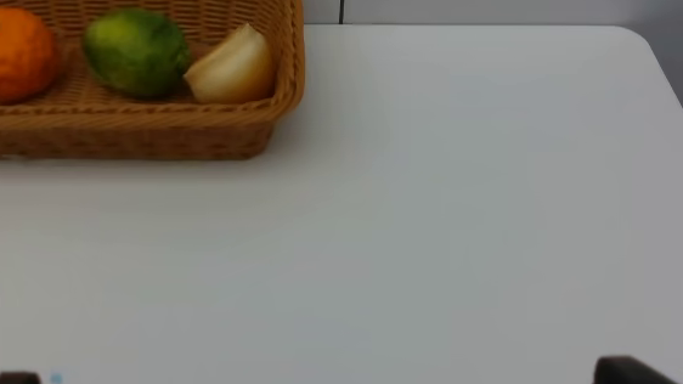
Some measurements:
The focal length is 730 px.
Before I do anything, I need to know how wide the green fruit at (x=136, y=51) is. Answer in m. 0.078 m
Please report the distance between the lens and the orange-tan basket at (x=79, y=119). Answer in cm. 48.3 cm
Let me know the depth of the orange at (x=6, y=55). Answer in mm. 534 mm
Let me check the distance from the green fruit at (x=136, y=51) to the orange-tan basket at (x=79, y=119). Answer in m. 0.081 m
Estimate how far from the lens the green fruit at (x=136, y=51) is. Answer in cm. 53.5 cm
